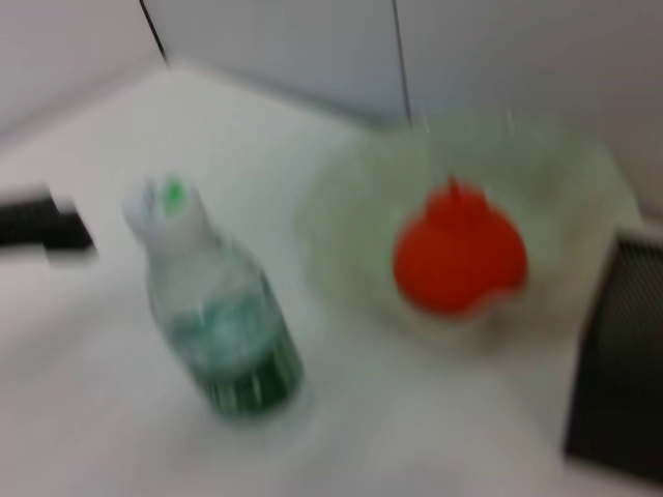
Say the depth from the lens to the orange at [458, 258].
around 38.6 centimeters
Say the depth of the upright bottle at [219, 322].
around 30.5 centimeters
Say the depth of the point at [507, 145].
around 48.3 centimeters
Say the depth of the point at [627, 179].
around 43.4 centimeters
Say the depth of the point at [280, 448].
around 37.0 centimeters
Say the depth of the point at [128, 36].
around 79.9 centimeters
